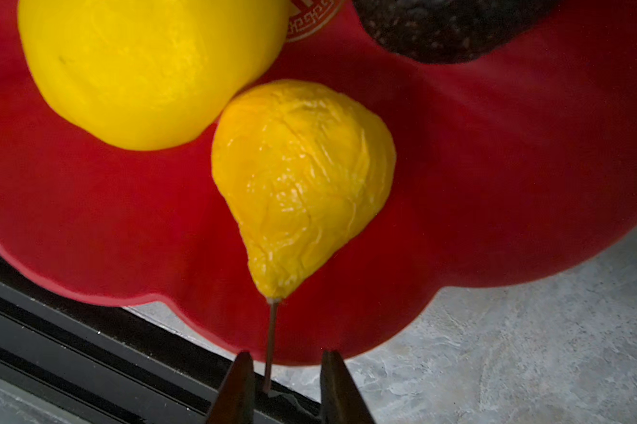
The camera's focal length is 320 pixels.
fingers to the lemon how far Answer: approx 9.2 cm
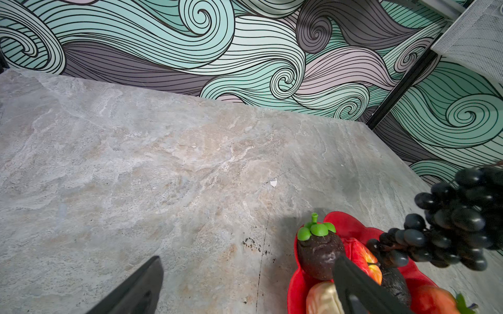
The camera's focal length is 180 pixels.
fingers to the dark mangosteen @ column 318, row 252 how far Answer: approx 16.1 cm
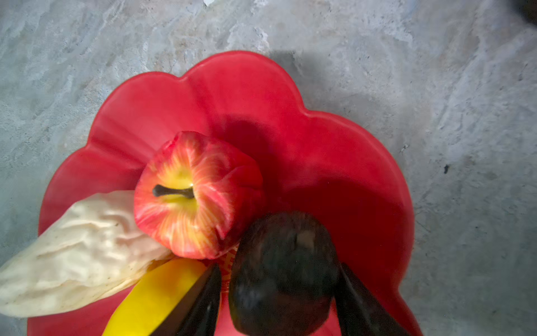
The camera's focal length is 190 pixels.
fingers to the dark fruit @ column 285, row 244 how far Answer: approx 2.6 cm
